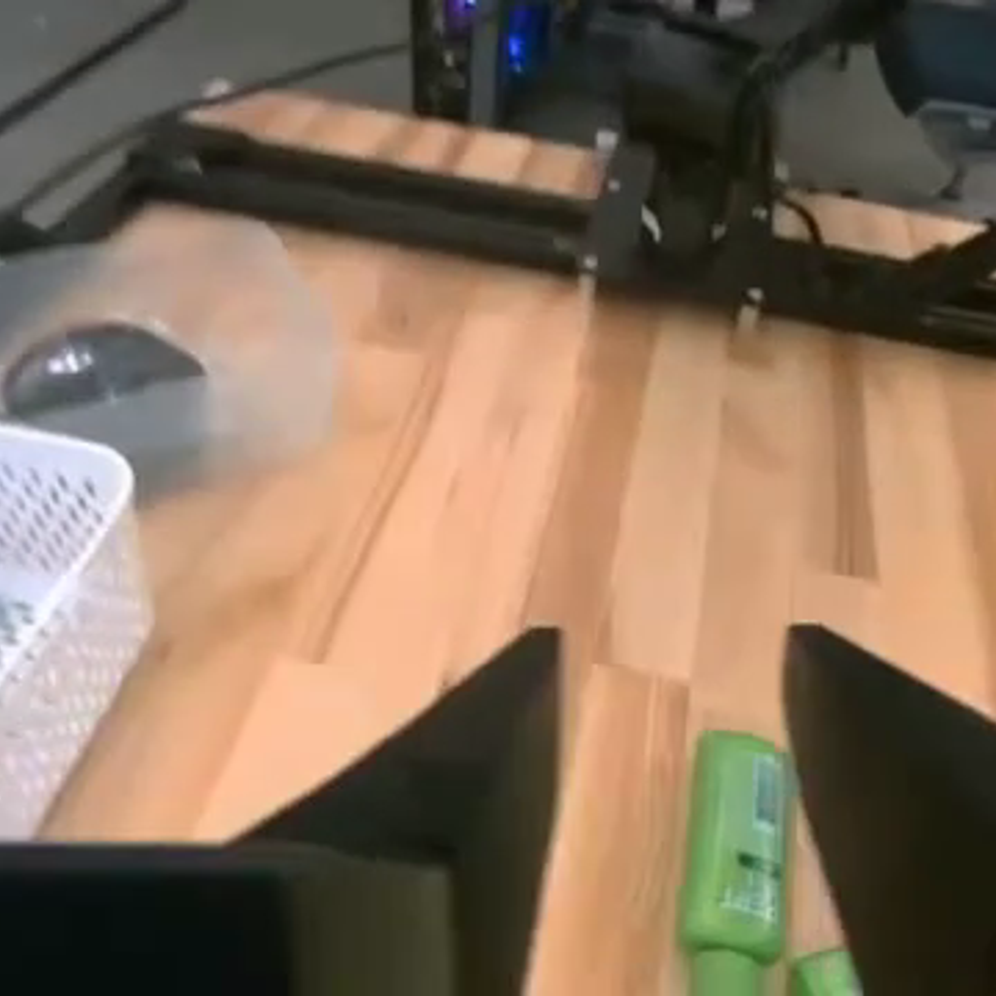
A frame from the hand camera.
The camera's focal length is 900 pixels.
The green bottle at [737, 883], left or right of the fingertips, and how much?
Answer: 1.4 in right
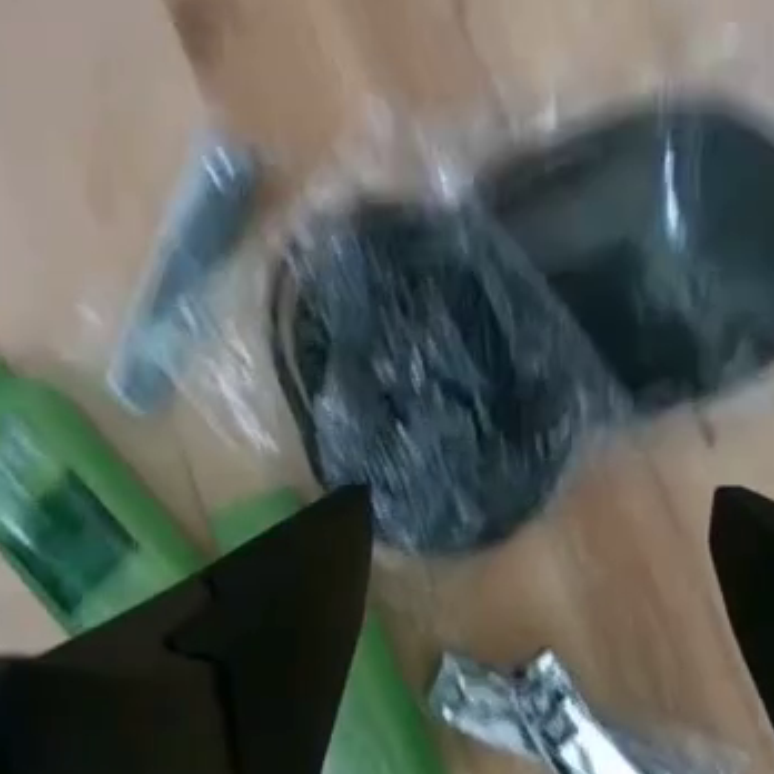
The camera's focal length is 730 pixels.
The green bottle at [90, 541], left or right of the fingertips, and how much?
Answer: 4.3 in left
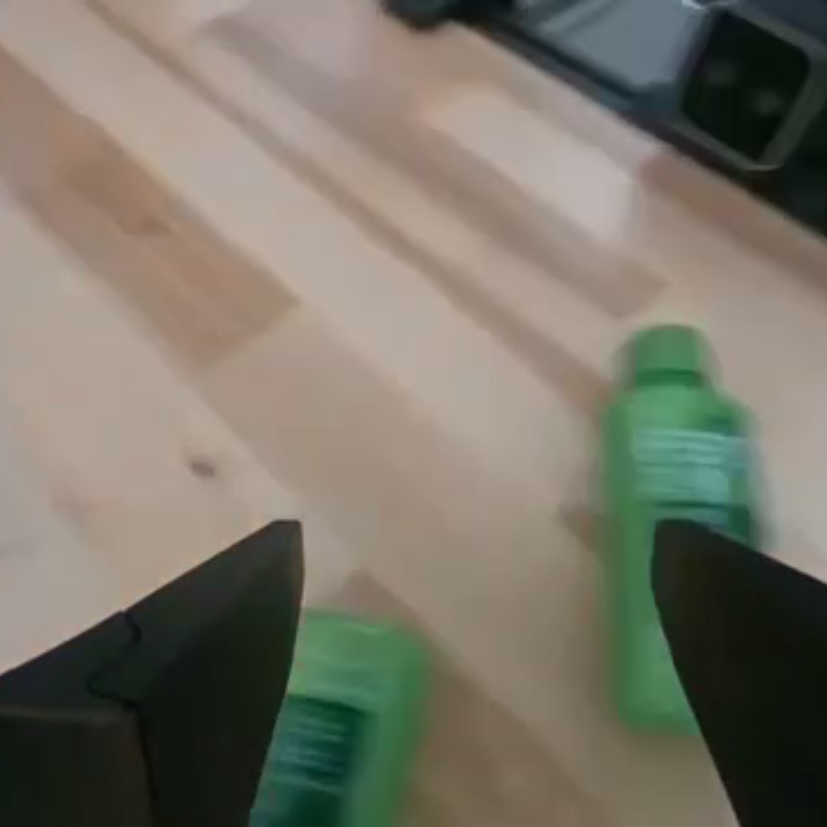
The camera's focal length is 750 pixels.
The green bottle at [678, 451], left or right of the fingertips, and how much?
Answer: 2.0 in right
